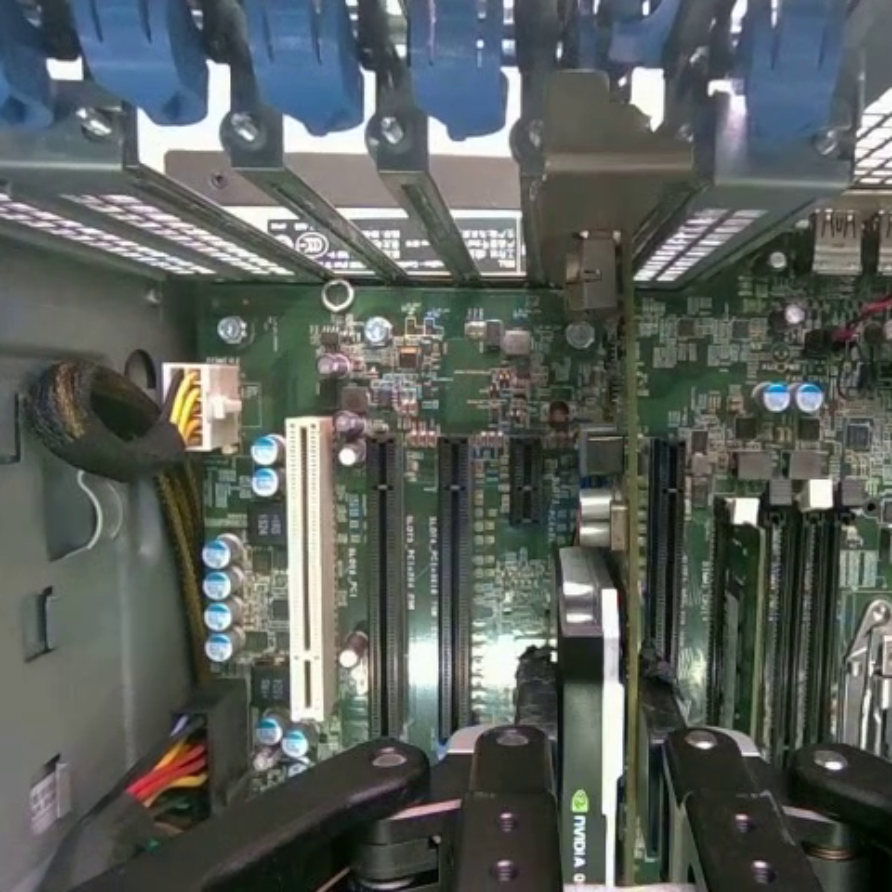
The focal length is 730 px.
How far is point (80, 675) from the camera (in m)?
0.170
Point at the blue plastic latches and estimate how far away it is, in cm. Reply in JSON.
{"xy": [456, 77], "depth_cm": 9.0}
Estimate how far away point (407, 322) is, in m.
0.211
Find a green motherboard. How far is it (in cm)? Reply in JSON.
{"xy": [504, 372], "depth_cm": 21.3}
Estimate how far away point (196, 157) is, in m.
0.108
